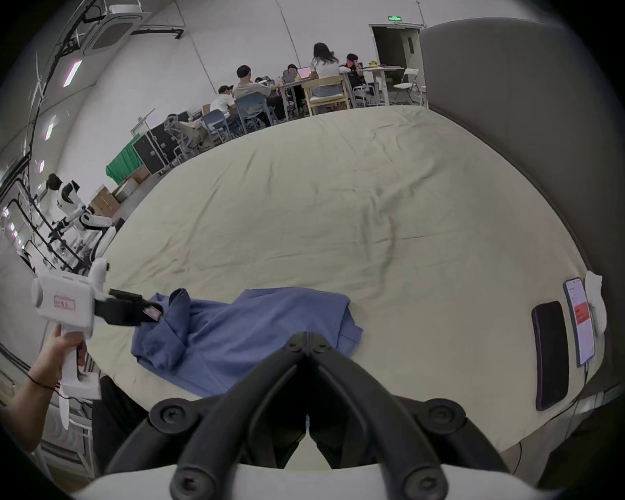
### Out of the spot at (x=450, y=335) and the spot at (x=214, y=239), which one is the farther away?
The spot at (x=214, y=239).

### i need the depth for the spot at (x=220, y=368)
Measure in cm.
22.5 cm.

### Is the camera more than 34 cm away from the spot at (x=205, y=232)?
Yes.

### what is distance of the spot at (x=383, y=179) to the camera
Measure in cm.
43.1 cm.

